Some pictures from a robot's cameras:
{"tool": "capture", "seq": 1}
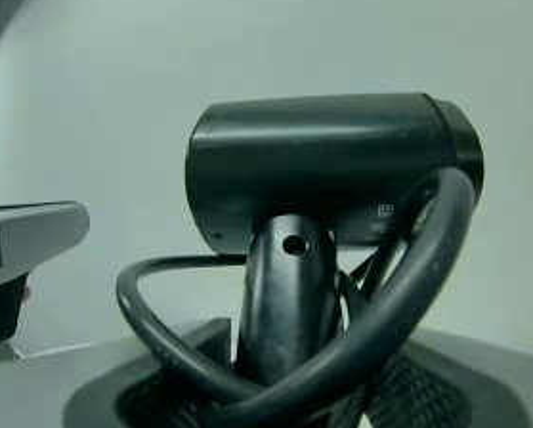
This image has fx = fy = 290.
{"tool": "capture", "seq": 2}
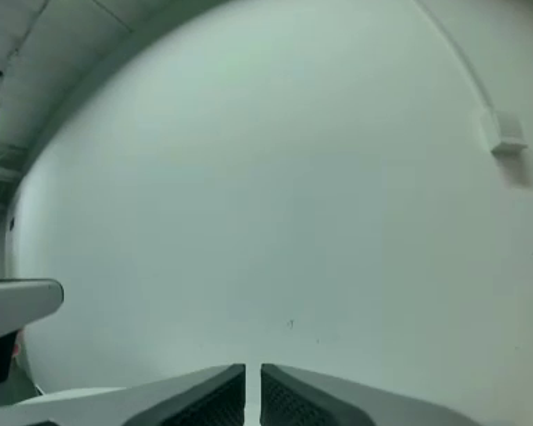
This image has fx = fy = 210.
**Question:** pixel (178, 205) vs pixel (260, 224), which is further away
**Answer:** Pixel (178, 205)

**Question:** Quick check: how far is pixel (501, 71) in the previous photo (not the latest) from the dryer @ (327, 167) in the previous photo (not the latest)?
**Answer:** 38.0 cm

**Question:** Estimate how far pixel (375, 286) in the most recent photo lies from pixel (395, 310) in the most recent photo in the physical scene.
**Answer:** 6.2 cm

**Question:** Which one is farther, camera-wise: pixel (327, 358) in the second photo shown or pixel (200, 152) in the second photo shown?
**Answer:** Pixel (200, 152) in the second photo shown

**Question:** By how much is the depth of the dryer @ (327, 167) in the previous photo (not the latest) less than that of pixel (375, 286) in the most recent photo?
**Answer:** 26.7 cm

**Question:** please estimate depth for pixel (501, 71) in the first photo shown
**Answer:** 28.2 cm

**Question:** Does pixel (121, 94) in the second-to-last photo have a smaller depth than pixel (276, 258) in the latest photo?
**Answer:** No

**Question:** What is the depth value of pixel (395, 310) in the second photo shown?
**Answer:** 34.6 cm

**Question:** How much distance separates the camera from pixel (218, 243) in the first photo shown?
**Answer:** 12.3 cm

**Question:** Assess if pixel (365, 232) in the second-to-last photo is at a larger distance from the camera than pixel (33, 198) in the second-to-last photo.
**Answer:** No

